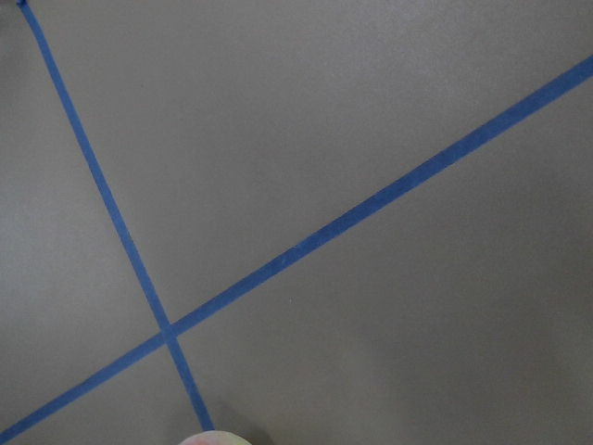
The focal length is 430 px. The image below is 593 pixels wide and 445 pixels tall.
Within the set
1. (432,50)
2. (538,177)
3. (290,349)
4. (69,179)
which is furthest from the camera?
(69,179)

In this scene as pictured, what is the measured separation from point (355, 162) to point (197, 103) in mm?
135

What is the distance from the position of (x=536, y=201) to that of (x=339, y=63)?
0.148 m

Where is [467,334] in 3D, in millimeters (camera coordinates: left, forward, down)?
(-97, 244, 65)

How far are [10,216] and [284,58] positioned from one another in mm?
298

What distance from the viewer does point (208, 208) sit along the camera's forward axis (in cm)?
31.5

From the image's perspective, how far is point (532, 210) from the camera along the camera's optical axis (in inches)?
9.25

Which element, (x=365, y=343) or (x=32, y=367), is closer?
(x=365, y=343)

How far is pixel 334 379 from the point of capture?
0.271 metres

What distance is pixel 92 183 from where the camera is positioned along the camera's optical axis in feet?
1.186

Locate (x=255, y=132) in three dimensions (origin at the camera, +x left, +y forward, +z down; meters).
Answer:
(0.030, 0.305, -0.063)

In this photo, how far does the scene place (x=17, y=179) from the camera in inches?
15.69

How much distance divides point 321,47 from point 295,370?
21.7cm

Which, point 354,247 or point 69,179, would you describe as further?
point 69,179

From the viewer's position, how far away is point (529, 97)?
0.240 metres

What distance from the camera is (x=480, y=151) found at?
24.7 centimetres

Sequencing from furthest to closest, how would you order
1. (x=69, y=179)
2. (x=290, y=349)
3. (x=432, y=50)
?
(x=69, y=179), (x=290, y=349), (x=432, y=50)

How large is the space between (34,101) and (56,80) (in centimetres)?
3.2

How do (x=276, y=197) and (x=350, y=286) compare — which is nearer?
(x=350, y=286)

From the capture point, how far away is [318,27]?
292mm

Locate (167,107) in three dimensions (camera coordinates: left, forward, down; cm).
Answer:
(10.2, 33.7, -9.0)

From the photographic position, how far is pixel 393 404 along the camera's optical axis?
256mm

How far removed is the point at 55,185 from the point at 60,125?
54 mm
